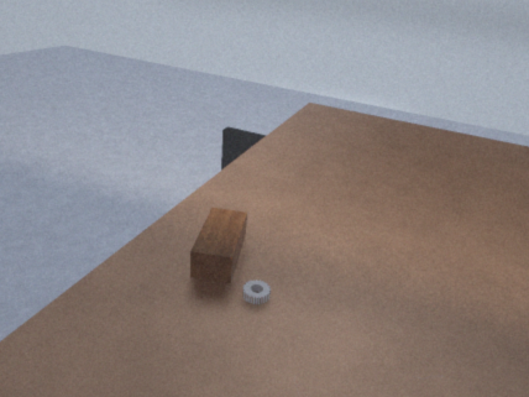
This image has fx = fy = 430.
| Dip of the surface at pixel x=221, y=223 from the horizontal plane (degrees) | 0 |
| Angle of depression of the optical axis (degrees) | 28 |
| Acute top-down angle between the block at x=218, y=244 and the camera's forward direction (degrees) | 4 |
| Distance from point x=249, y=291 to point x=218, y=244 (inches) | 2.4 |
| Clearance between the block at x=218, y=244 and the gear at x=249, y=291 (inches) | 0.7 |
